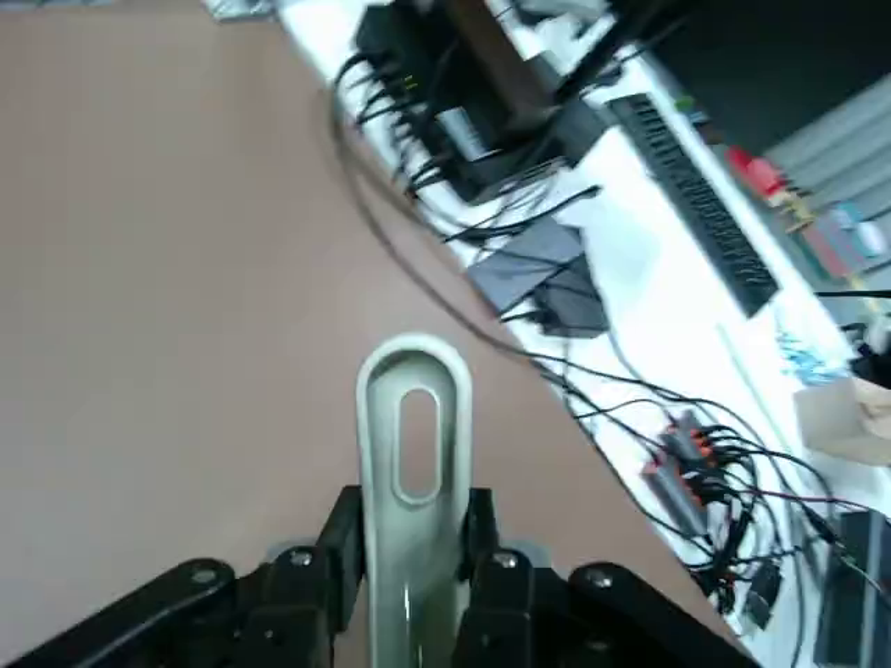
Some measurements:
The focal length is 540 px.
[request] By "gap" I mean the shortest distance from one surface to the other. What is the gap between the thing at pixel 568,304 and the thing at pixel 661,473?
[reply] 16.3 centimetres.
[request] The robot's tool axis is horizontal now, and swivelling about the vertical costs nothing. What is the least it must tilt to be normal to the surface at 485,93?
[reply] 4 degrees.
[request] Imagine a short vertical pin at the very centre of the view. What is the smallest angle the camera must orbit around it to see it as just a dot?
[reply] 37 degrees.
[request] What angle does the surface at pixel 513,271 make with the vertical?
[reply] 64 degrees.
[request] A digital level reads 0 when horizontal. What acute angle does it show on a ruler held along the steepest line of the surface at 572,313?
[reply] 10 degrees.
